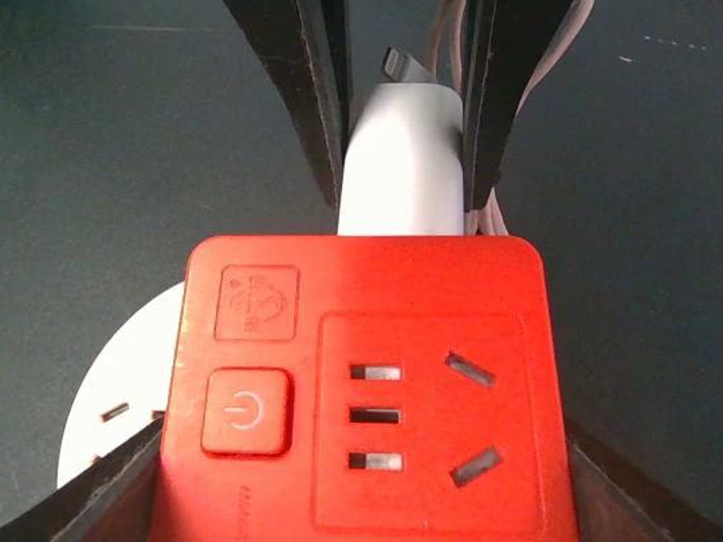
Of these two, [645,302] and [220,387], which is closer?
[220,387]

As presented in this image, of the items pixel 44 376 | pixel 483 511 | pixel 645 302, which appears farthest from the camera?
pixel 645 302

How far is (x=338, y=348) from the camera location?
79mm

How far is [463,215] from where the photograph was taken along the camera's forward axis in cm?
11.4

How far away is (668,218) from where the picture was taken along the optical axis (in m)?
0.21

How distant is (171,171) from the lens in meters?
0.21

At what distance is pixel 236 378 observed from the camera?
7.6 centimetres

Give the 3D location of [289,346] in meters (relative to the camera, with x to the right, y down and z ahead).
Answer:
(-0.011, 0.011, 0.079)

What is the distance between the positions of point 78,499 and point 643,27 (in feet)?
0.98

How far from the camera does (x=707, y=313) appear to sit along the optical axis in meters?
0.19

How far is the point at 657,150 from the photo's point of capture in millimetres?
224

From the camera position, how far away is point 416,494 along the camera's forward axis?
0.06m

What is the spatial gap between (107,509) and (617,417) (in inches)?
6.38

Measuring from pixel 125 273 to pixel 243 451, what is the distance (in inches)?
5.41

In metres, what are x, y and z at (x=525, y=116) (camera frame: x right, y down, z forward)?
(0.071, -0.067, 0.229)

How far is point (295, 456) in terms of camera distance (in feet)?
0.24

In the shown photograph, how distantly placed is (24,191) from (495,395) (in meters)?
0.20

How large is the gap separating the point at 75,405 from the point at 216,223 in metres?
0.08

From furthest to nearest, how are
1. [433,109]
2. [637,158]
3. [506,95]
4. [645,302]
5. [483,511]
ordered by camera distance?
1. [637,158]
2. [645,302]
3. [433,109]
4. [506,95]
5. [483,511]

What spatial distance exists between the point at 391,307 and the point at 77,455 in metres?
0.10

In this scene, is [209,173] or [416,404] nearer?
[416,404]

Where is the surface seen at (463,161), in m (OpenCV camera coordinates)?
(0.023, -0.025, 0.120)

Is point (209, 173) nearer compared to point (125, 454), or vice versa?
point (125, 454)
